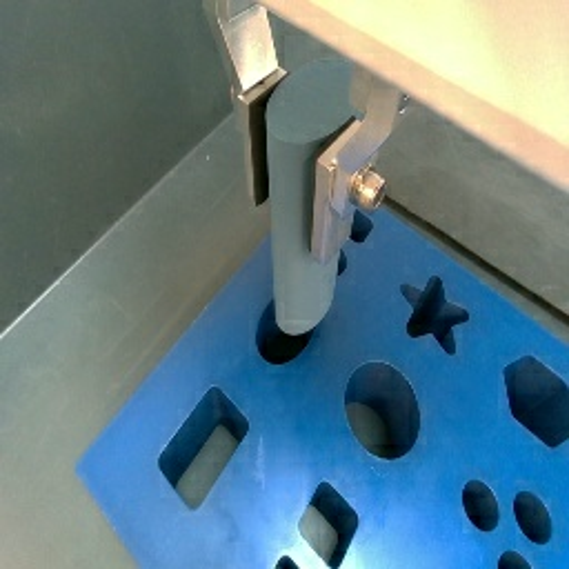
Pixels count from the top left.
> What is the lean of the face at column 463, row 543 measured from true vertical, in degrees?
89
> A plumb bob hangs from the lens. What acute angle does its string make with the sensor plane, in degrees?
54
